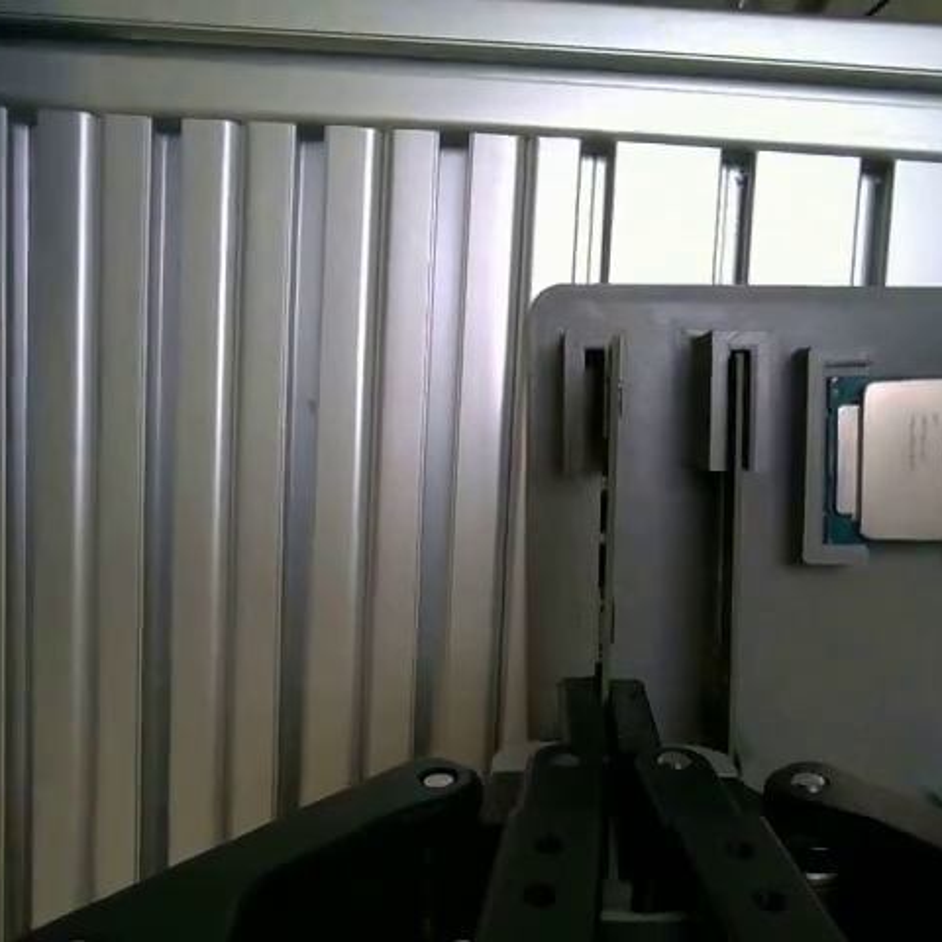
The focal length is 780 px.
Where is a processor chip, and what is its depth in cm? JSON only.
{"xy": [935, 432], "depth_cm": 20.2}
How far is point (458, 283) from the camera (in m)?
0.22
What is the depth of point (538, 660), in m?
0.22
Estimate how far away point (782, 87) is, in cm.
21.6
